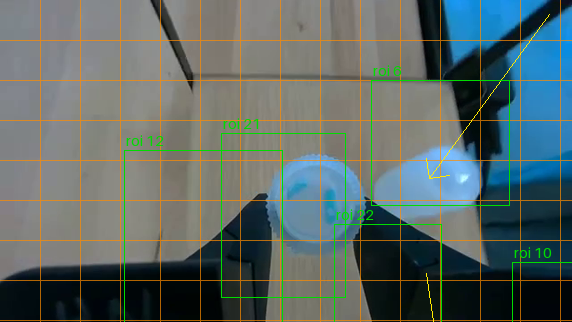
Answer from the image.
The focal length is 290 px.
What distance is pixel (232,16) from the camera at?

Its depth is about 27.9 cm.

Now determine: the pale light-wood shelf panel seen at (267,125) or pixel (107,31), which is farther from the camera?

Pixel (107,31) is deeper.

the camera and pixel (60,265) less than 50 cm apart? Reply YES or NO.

YES

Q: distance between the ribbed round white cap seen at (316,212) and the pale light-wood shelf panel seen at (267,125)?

Roughly 11.9 cm.

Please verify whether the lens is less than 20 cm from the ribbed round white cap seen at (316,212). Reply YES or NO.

YES

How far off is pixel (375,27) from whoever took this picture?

Close to 29.3 cm.

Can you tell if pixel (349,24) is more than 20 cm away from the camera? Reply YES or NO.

YES

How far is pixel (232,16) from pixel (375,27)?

Looks like 14.4 cm.

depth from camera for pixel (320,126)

Its depth is about 20.6 cm.

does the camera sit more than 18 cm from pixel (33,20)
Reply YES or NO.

YES

